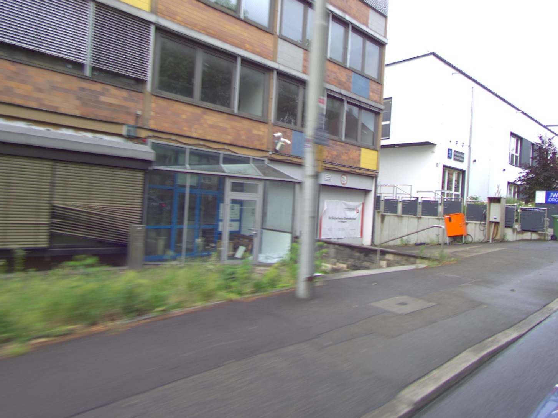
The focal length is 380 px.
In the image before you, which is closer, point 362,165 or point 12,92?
point 12,92

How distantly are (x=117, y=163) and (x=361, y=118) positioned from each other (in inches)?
537

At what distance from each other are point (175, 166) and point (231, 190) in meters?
3.34

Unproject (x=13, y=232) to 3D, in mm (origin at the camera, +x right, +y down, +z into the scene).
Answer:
(-6180, 529, 8623)

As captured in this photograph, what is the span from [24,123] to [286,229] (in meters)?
9.96

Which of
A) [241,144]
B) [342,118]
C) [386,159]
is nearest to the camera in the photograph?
[241,144]

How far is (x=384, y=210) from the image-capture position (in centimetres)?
1941

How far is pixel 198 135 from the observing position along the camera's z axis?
12.4 meters

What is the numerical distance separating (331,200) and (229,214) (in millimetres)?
5531

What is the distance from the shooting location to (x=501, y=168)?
31279 millimetres

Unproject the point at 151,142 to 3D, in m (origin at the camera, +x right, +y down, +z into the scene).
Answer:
(-3.94, -1.99, 11.56)

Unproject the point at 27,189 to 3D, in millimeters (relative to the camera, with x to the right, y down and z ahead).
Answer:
(-5945, -448, 8729)

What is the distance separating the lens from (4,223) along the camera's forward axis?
847 cm

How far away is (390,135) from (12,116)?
21416mm

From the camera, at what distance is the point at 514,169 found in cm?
3333

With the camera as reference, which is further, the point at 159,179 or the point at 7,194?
the point at 159,179

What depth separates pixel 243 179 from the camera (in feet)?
40.4

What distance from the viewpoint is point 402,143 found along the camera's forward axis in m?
24.9

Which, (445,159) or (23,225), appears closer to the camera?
(23,225)

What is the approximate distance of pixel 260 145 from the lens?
1419cm

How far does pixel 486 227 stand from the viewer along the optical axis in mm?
16059

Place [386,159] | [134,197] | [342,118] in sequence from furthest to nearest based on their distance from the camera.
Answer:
1. [386,159]
2. [342,118]
3. [134,197]

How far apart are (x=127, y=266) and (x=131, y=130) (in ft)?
12.2
